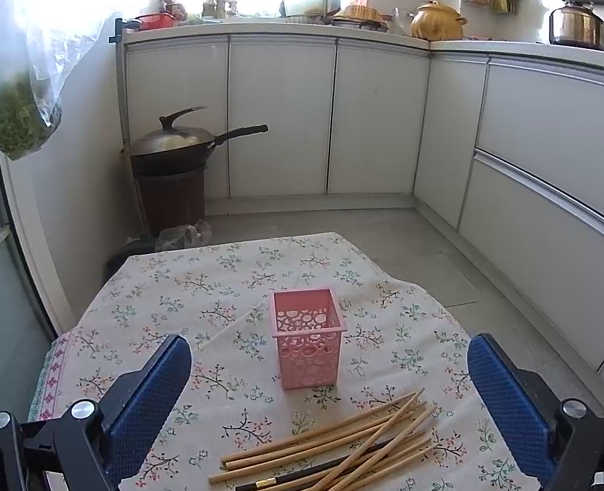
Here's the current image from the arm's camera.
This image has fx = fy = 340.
How long would a straight line from the surface at column 138, row 171 to the surface at column 229, row 50 be? I need it in inches.
Answer:
21.3
Is the surface at column 138, row 171 less than 20 inches from the camera?
Answer:
nope
closer to camera: the surface at column 414, row 440 or the surface at column 229, row 50?
Answer:
surface at column 414, row 440
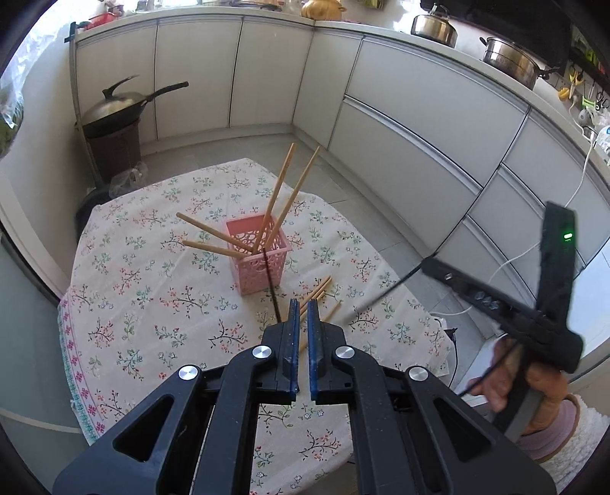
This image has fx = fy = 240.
How long would a straight line from the surface at column 198, row 154 to the surface at column 415, row 285 be? I need it in inches.
Answer:
46.5
Is the surface at column 404, row 88 less than 40 inches from the camera?
Answer:
yep
closer to camera: the surface at column 415, row 285 or the surface at column 198, row 154?
Answer:
surface at column 415, row 285
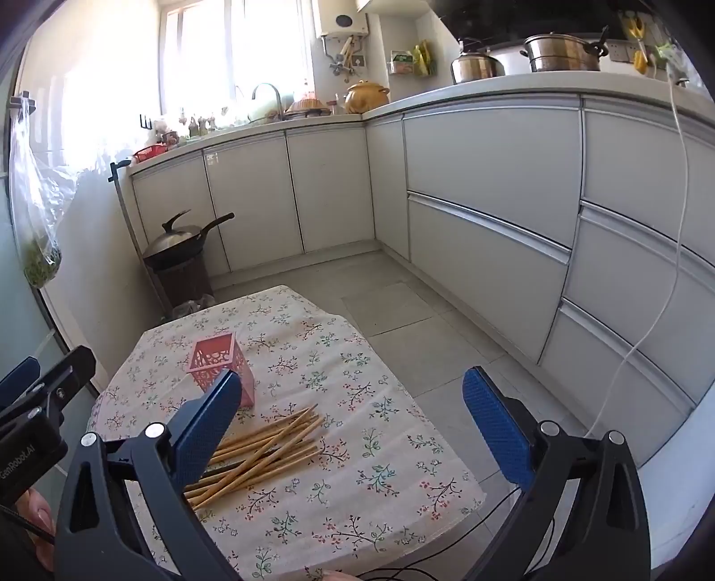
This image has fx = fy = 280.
How long would a straight line from the surface at column 381, row 256 to the surface at column 330, row 460 be? I need it in inches.
Answer:
50.5
Is the surface at column 313, row 152 less than 80 inches from the camera?
Answer:
yep
closer to camera: the surface at column 330, row 460 or the surface at column 381, row 256?
Answer:
surface at column 330, row 460
